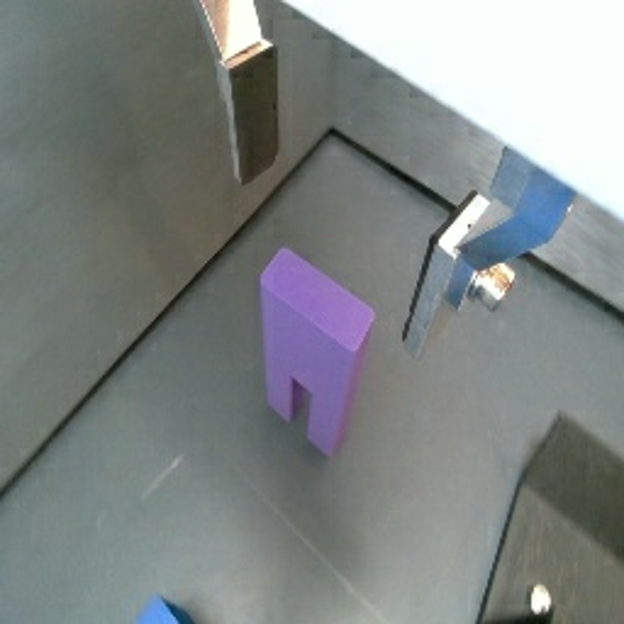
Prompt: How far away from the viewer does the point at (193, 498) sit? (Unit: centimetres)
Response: 23.2 cm

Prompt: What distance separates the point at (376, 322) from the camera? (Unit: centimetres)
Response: 29.3 cm

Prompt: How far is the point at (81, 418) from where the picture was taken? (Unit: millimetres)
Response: 250 mm

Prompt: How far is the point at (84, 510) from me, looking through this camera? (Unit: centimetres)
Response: 22.6 cm

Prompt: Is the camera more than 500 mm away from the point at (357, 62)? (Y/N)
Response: N

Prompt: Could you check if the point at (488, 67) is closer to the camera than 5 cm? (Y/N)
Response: N

